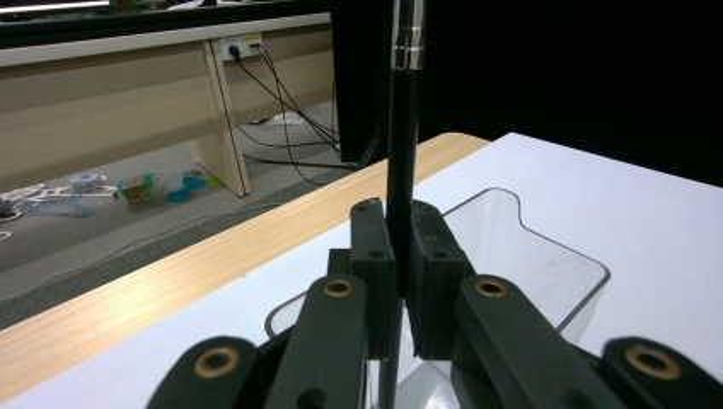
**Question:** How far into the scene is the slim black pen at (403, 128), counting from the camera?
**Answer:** About 3 in from the camera.

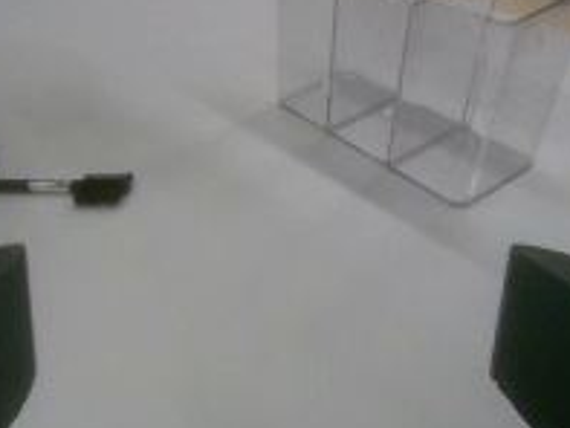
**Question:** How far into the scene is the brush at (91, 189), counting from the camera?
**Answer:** About 12 in from the camera.

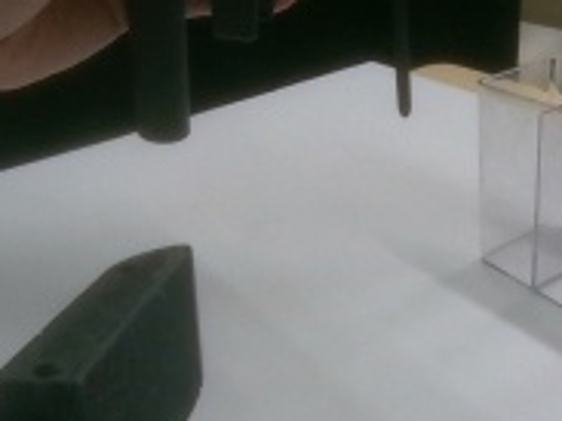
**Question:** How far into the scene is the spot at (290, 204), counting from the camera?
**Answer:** About 18 in from the camera.

